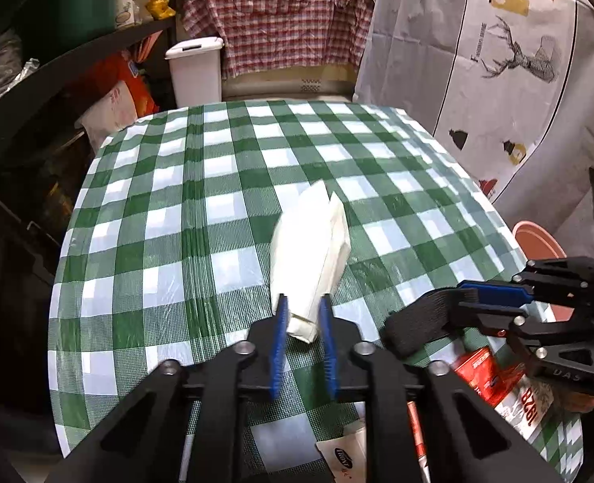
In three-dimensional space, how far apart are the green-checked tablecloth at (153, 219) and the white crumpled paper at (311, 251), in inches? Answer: 6 inches.
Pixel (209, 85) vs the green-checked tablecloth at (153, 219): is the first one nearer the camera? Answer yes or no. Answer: No.
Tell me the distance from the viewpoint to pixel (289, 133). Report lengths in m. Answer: 0.27 meters.
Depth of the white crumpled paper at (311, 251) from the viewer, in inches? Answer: 5 inches.
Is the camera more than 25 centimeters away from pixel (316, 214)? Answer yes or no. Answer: No.
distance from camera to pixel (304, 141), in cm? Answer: 26 centimeters.
